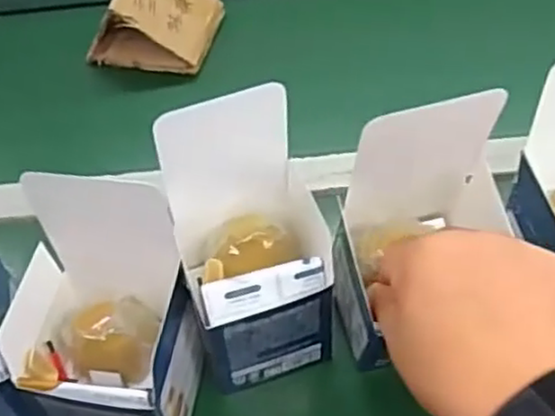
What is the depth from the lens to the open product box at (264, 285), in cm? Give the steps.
Opposite edges: (214, 98), (290, 373)
Actual size parallel to the image plane ~ 17.9 cm
Apparent size = sqrt((290 - 214)**2 + (373 - 98)**2) = 285 px
Focal length ~ 700 px
Depth = focal length * actual size / apparent size = 700 * 17.9 / 285 = 44.0 cm
